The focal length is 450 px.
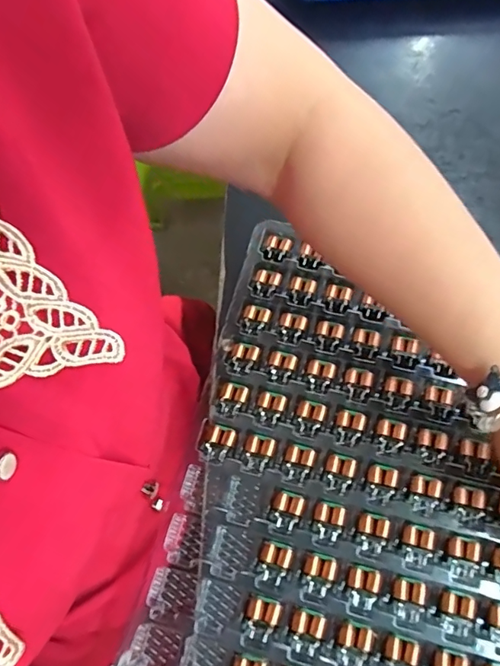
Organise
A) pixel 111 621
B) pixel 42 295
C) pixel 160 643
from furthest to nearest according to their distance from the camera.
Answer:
1. pixel 111 621
2. pixel 160 643
3. pixel 42 295

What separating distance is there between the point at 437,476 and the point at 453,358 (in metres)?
0.10

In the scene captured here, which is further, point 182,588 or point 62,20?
point 182,588

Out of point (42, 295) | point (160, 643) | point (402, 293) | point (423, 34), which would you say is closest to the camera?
point (42, 295)

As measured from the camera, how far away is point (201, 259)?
578 millimetres

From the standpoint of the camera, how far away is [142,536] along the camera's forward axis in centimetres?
31.7

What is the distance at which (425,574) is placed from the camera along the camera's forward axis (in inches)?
9.92

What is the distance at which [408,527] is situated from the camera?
26.8 cm

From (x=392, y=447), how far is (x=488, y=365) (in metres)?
0.10

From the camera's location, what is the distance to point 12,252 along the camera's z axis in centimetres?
17.0

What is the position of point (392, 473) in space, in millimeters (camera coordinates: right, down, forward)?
(95, 95, 283)

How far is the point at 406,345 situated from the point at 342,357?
0.05 m

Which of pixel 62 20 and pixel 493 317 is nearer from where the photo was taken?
pixel 62 20

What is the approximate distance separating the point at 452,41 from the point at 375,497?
0.47 metres

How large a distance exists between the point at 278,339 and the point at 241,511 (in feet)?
0.41

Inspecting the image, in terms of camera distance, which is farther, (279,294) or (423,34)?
(423,34)

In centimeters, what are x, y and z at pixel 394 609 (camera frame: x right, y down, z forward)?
(8.7, 16.7, 24.7)

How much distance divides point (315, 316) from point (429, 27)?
361 millimetres

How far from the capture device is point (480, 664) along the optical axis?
23.1 centimetres

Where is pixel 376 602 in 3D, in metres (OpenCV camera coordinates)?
(0.077, 0.164, 0.250)

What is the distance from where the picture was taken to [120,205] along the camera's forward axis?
0.646 feet

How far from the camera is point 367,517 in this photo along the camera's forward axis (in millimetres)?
272

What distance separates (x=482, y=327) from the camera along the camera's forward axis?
21.2cm
